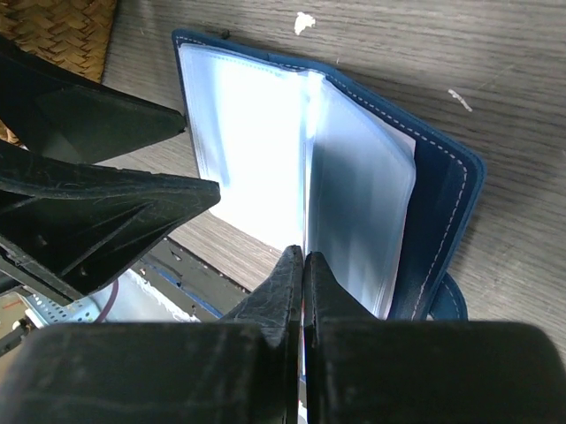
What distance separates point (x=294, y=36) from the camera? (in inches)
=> Approximately 5.8 inches.
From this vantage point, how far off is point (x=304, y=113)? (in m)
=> Approximately 0.150 meters.
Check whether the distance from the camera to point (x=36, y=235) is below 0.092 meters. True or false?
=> False.
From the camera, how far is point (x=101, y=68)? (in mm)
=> Approximately 258 millimeters.
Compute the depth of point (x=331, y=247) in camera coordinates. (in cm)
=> Approximately 15.9 centimeters.
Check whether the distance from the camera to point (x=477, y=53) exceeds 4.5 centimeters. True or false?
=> True.
